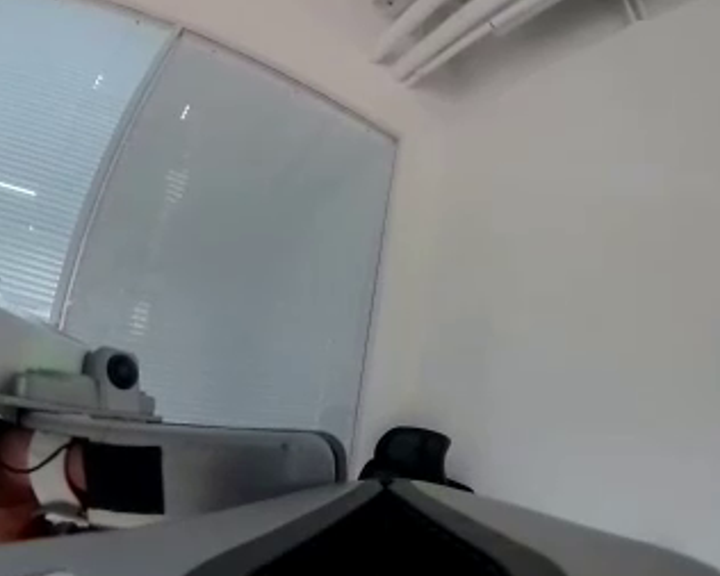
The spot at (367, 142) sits 1.70 metres from the camera.
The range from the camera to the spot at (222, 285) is 1.25 metres.
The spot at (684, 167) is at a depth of 0.83 metres.
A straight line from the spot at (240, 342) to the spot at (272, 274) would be 0.30 metres long.
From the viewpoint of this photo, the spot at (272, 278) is 1.36 metres away.
